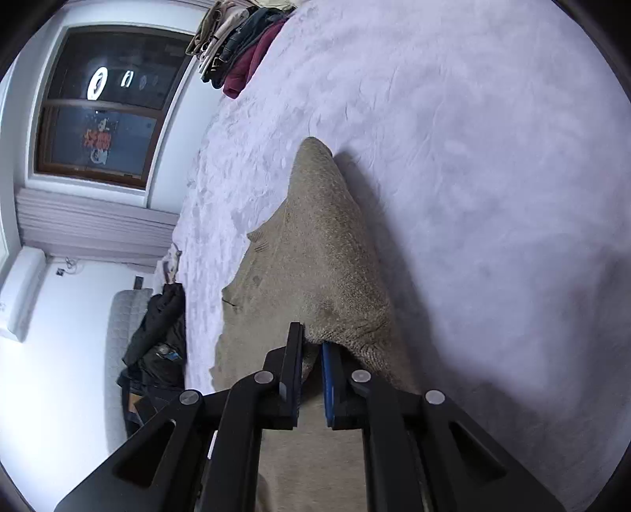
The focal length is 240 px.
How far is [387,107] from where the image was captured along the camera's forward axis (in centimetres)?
13.5

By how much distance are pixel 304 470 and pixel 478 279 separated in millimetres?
195

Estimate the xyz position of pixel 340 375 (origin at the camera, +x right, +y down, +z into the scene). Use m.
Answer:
(0.011, 0.039, 0.081)

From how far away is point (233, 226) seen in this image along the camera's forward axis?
353mm

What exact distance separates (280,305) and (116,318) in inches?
67.76

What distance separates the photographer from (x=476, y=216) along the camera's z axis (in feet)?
0.284

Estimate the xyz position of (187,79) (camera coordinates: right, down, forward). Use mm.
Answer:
(-799, -1214, 1055)

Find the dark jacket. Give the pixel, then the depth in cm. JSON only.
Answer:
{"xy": [162, 335], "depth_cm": 66.9}

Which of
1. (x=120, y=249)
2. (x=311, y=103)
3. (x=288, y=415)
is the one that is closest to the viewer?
(x=288, y=415)

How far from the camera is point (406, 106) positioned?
123 millimetres

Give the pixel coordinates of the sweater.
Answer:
(315, 236)

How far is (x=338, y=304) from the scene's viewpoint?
4.44 inches

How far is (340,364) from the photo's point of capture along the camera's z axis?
8.7 cm

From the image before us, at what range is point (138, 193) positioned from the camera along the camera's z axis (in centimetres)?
151.1

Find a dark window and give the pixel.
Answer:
[102, 99]

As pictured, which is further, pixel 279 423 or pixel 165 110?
pixel 165 110

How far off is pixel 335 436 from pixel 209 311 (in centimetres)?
39.0

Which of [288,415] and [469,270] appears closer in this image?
[288,415]

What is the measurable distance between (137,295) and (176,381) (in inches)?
44.78

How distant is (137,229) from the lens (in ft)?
5.127
